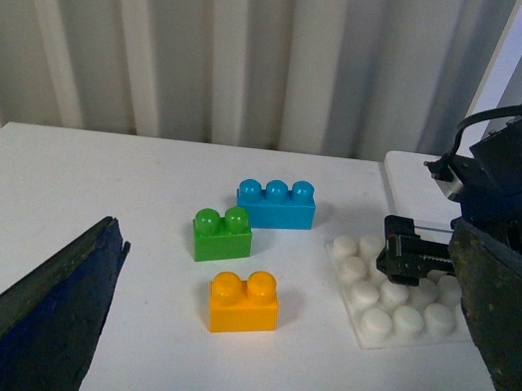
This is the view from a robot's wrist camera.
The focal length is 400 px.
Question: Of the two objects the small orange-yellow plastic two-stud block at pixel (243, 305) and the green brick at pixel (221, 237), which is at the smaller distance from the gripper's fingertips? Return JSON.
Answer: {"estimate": "small orange-yellow plastic two-stud block"}

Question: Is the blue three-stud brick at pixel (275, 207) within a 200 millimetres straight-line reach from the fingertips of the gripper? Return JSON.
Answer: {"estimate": false}

